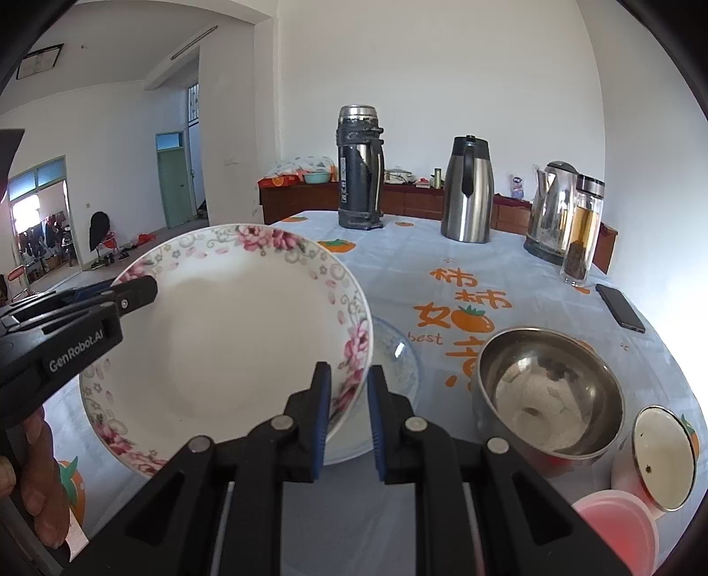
Measured from the camera, the surface at x=315, y=274 is 18 centimetres away.
The estimated depth of the surface at x=448, y=265 from the camera is 46 centimetres.
From the look of it, the surface at x=164, y=280 is 17 centimetres from the camera.
The depth of the surface at x=567, y=330 is 28 centimetres.
